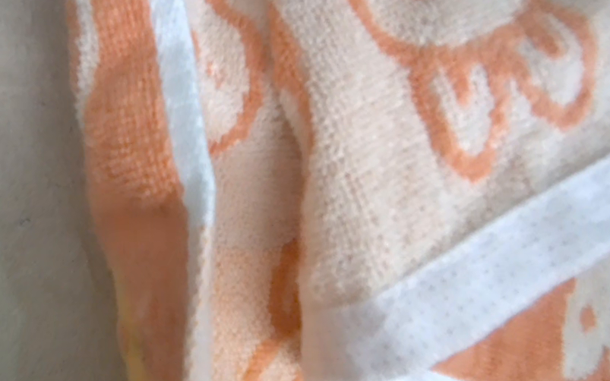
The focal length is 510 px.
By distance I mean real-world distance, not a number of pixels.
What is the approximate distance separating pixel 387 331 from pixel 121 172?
5.5 centimetres

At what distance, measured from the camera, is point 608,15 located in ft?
0.398

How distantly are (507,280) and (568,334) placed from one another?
73mm

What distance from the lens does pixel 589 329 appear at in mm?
172

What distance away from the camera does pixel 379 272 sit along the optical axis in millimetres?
99

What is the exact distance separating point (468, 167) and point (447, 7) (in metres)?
0.030

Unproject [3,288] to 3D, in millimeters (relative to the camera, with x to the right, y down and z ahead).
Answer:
(-66, 20, 100)

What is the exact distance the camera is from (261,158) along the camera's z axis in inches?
4.59

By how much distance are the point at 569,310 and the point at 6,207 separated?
15.4 centimetres

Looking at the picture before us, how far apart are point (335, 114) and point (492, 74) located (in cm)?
3.2

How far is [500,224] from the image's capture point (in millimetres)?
109

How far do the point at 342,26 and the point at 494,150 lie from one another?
3.6 centimetres

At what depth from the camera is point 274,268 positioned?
12.6 cm

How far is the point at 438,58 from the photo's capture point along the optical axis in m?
0.108

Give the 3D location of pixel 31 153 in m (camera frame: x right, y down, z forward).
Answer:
(-0.062, -0.008, 0.105)

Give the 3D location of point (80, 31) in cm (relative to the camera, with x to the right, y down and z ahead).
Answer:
(-4.2, -2.8, 8.8)

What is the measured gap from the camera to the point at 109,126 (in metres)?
0.088

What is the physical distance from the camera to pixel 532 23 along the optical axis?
117 mm
